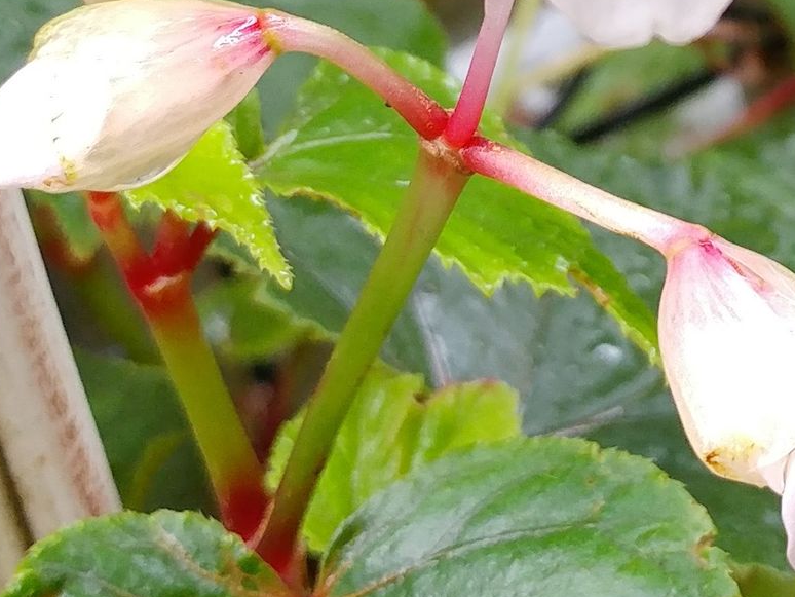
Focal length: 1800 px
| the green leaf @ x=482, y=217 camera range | 8 in. |
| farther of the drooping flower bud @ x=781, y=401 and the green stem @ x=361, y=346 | The green stem. |
